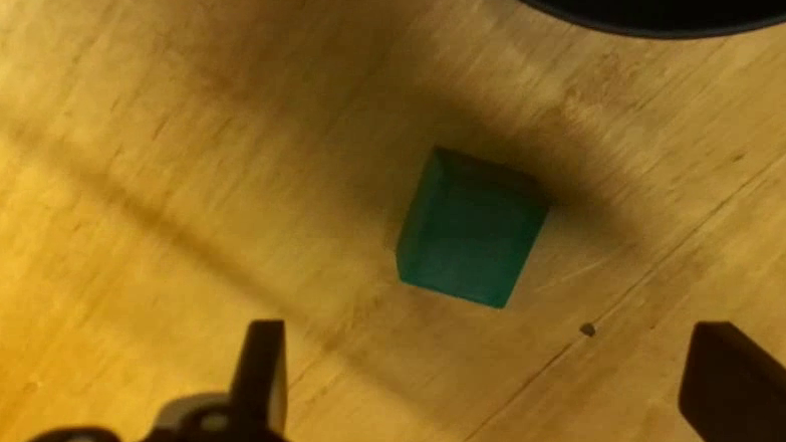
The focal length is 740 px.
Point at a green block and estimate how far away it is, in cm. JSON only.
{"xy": [476, 235], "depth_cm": 22.4}
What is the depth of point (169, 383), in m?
0.273
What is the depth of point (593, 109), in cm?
22.7
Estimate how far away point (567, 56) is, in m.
0.221
